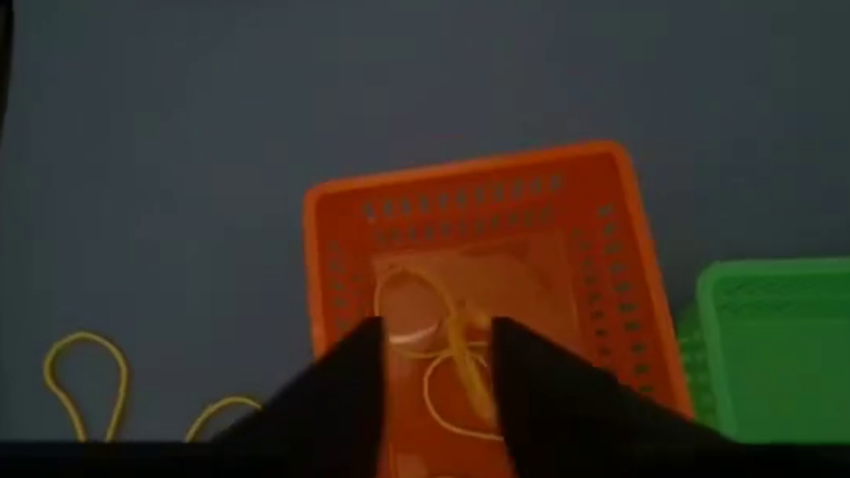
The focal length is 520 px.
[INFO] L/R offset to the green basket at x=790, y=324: Right 145 mm.
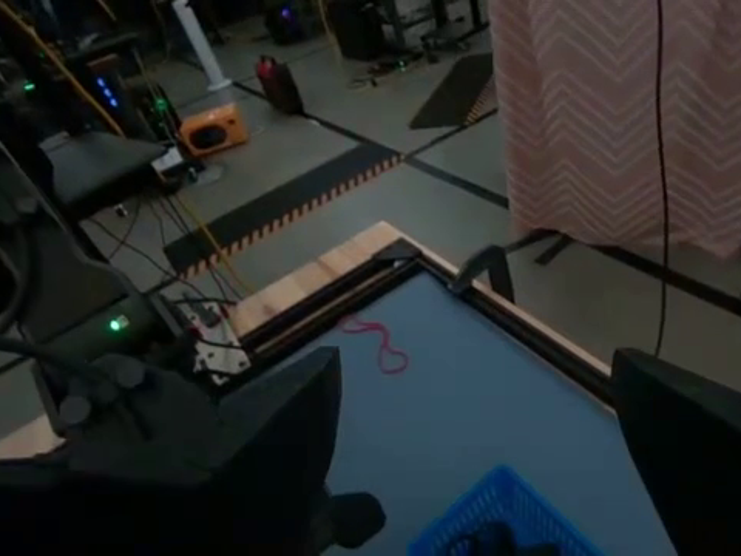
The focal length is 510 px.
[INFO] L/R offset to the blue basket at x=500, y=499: Right 47 mm.
